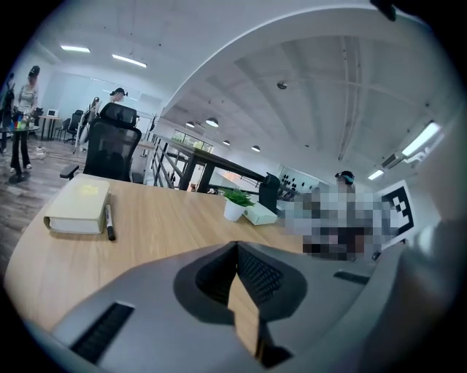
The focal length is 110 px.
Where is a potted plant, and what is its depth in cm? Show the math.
Position in the image: (237, 199)
Edges: (226, 205), (253, 202)
Span in the image = sqrt((253 - 226)^2 + (205 - 202)^2) = 27 px
Physical span ≈ 12.8 cm
Depth = focal length * physical span / span in the image = 110 * 12.8 / 27 = 52.1 cm
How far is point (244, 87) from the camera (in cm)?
286.6
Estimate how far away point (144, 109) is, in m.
3.184
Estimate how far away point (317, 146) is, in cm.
424.8
